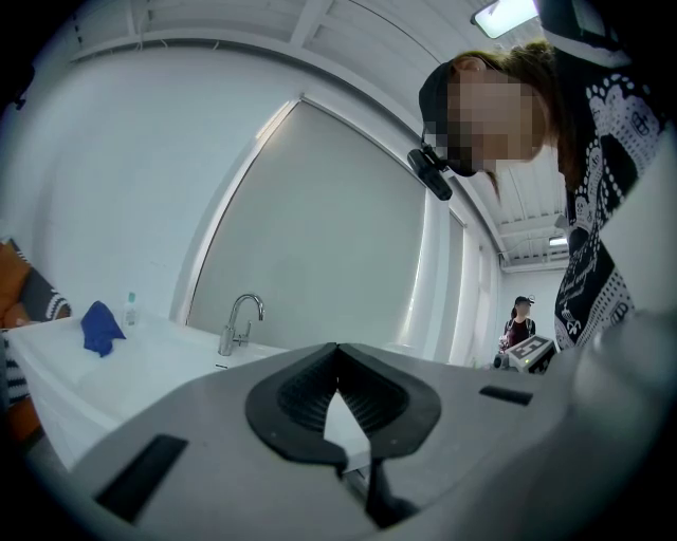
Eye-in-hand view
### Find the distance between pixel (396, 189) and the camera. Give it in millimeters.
The camera is 1362 mm from pixel (396, 189).

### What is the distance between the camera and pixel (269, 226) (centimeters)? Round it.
The depth is 83 cm.

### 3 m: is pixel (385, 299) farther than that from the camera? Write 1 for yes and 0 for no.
0

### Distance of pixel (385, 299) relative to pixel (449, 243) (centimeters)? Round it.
The distance is about 100 cm.

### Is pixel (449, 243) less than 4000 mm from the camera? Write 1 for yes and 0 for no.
1

